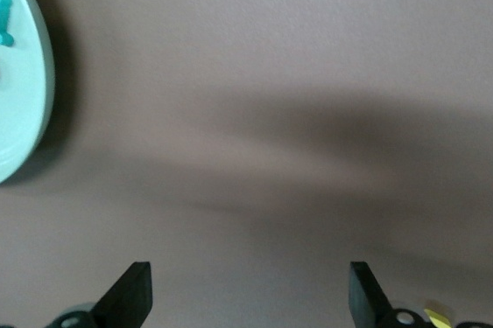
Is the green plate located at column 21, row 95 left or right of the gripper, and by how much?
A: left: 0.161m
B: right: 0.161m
A
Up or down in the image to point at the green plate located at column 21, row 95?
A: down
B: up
B
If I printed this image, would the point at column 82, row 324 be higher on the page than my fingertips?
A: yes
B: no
B
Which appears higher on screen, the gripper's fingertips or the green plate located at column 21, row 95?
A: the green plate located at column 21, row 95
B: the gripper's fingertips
A
